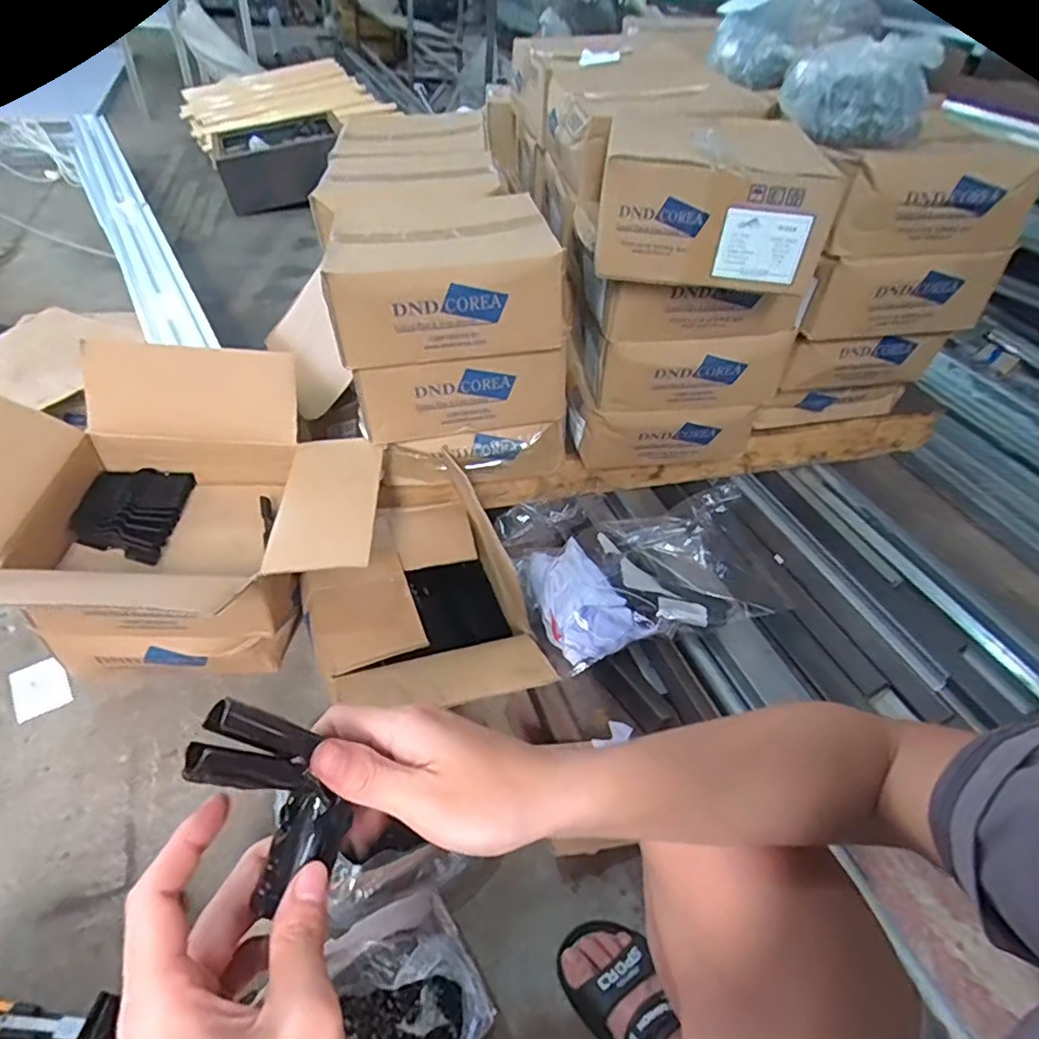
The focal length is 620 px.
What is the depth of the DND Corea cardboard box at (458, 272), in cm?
90.4
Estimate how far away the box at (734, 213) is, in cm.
86.5
